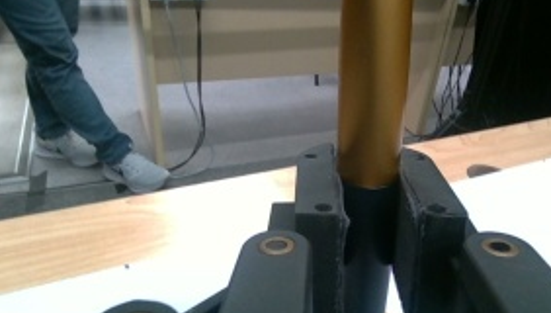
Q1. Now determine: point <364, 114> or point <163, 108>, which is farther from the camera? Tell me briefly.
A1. My answer is point <163, 108>.

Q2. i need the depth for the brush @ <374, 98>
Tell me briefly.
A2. About 8.7cm.

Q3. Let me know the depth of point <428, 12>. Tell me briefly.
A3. Roughly 166.8cm.

